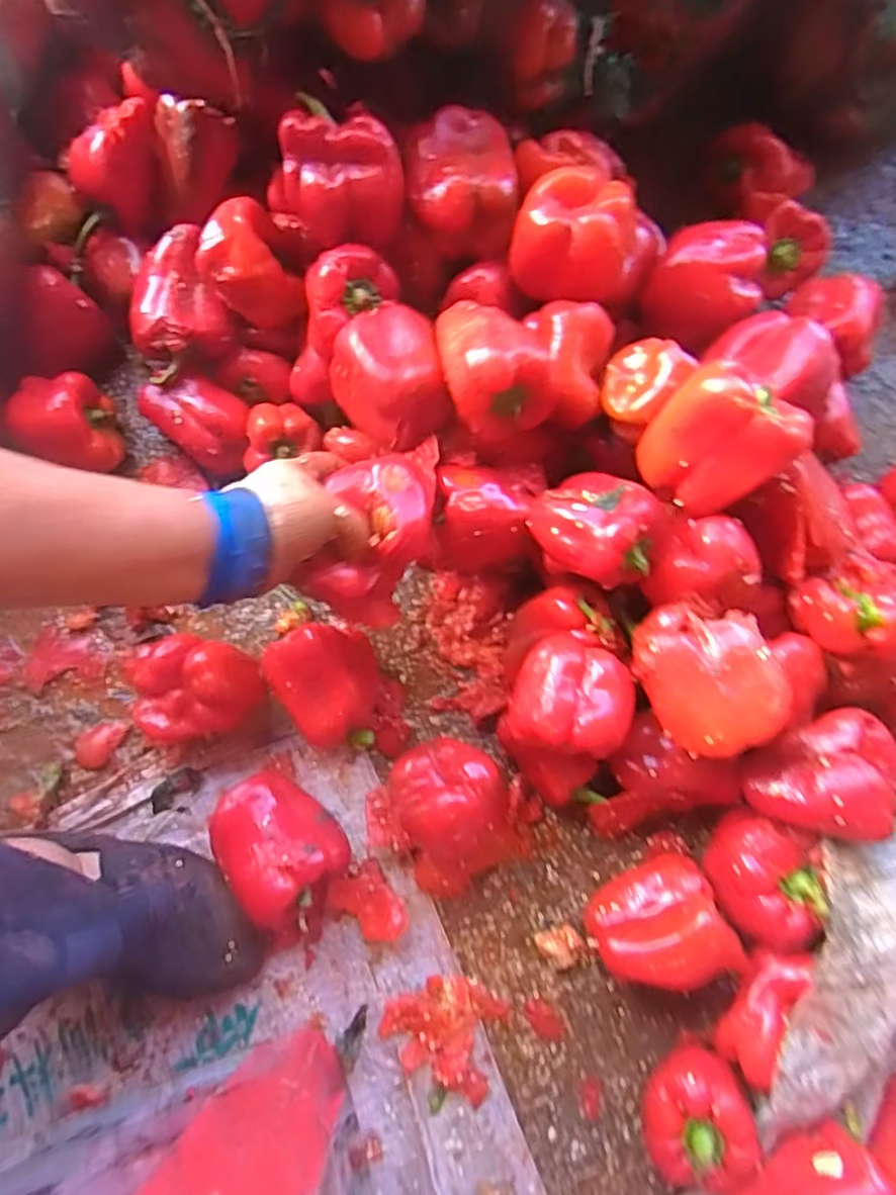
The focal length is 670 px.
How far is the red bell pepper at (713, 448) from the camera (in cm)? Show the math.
Endpoints: (769, 388), (676, 507)
True span: about 11.2 cm
Span in pixels = sqrt((769 - 676)^2 + (507 - 388)^2) = 151 px
Distance from the camera = focal length * true span / span in pixels = 670 * 11.2 / 151 = 49.7 cm
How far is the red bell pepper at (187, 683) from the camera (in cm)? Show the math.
Endpoints: (130, 686), (267, 687)
True span: about 11.4 cm
Span in pixels = sqrt((267 - 130)^2 + (687 - 686)^2) = 137 px
Distance from the camera = focal length * true span / span in pixels = 670 * 11.4 / 137 = 55.8 cm
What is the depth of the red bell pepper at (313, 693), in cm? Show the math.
Endpoints: (296, 627), (359, 730)
True span: about 10.1 cm
Span in pixels = sqrt((359 - 296)^2 + (730 - 627)^2) = 121 px
Distance from the camera = focal length * true span / span in pixels = 670 * 10.1 / 121 = 55.9 cm
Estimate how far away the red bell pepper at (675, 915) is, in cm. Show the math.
Endpoints: (629, 868), (695, 991)
True span: about 10.6 cm
Span in pixels = sqrt((695 - 629)^2 + (991 - 868)^2) = 140 px
Distance from the camera = focal length * true span / span in pixels = 670 * 10.6 / 140 = 50.7 cm
